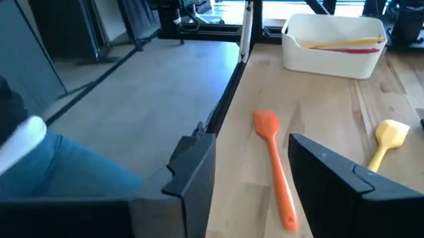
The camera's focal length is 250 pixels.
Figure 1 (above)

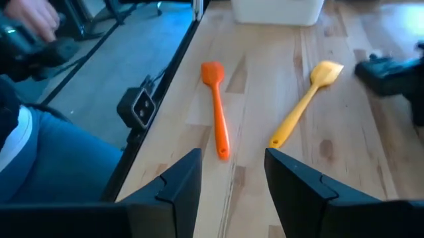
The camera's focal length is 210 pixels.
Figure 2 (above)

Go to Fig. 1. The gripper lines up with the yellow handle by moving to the right.
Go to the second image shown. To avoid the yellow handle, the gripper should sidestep left.
